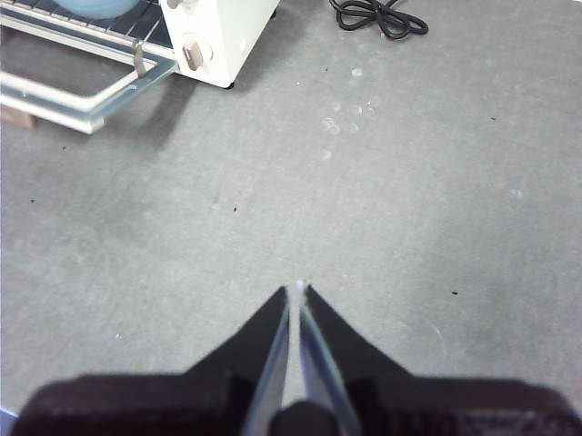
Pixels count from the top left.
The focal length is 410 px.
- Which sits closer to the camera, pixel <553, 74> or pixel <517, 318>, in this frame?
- Pixel <517, 318> is the nearer one.
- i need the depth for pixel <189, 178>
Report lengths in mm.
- Its depth is about 468 mm.
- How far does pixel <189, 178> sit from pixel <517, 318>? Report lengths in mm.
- Somewhere around 377 mm.
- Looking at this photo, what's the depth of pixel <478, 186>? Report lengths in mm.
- The depth is 478 mm.
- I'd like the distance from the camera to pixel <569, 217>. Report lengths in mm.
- Around 465 mm.
